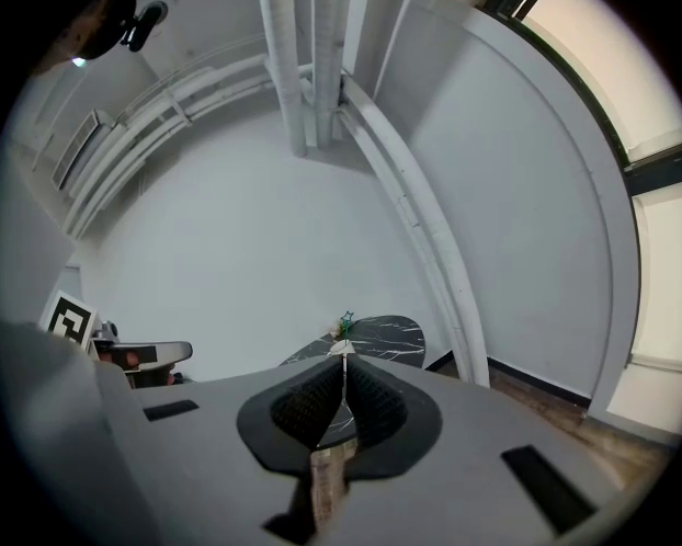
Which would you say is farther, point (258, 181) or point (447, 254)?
point (258, 181)

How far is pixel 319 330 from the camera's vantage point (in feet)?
3.604

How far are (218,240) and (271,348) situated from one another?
2.892 ft

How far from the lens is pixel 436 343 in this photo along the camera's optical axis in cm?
116.6

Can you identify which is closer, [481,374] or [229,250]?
[481,374]

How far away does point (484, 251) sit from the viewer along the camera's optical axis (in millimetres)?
683

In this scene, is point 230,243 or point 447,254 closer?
point 447,254

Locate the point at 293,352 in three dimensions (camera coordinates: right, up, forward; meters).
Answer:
(-0.332, -0.554, 1.070)

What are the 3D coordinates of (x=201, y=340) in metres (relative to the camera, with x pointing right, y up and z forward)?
(-1.078, -0.524, 1.010)

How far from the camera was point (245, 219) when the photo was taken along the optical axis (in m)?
1.101

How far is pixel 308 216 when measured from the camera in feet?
3.755

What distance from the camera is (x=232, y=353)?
1.029 meters

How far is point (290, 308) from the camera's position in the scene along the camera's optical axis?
3.580 ft

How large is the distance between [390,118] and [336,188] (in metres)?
0.620

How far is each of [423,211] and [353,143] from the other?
104.7 cm

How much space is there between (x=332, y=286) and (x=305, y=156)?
1079mm

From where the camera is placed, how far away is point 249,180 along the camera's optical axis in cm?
112.4

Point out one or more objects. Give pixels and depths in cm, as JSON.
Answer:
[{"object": "star stick", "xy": [347, 318], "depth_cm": 111.7}]
